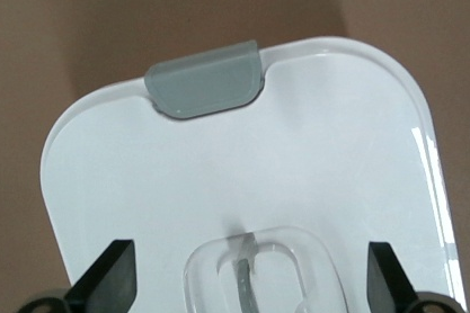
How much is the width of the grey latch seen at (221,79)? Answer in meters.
Looks like 0.034 meters.
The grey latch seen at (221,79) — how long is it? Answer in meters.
About 0.062 meters, I think.
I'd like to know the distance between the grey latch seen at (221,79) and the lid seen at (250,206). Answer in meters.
0.076 meters or so.
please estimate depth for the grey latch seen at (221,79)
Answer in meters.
Maybe 0.236 meters.
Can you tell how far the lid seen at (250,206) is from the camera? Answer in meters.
The lid seen at (250,206) sits about 0.253 meters away.
